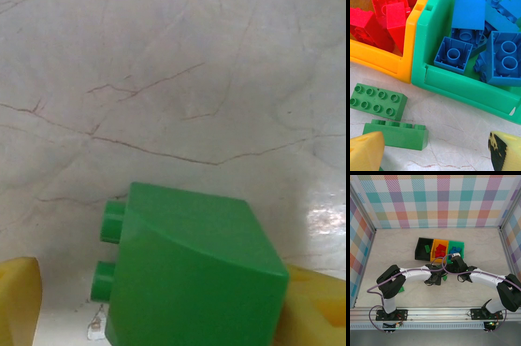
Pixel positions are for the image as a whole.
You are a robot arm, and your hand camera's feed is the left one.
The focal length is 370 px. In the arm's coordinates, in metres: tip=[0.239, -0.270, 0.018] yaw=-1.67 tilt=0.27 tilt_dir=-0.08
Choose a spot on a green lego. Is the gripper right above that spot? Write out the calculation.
Green lego: pixel (197, 264)
Going straight down, the gripper lands at: (143, 277)
Offset right in the picture ≈ 0.009 m
Offset up in the picture ≈ 0.019 m
Picture right, in the arm's axes = (cos(yaw), sin(yaw)) = (cos(-1.67), sin(-1.67)) = (-0.099, -0.995)
Picture up, in the arm's axes = (-sin(yaw), cos(yaw)) = (0.995, -0.099)
Move = offset right · picture right + offset up · picture up = 0.009 · (-0.099, -0.995) + 0.019 · (0.995, -0.099) = (0.018, -0.011) m
Target = tip + move = (0.239, -0.270) + (0.018, -0.011) = (0.257, -0.281) m
Length of the move = √(0.018² + (-0.011)²) = 0.021 m
Lined up (within 0.02 m)? 0.021 ≥ 0.02, so no
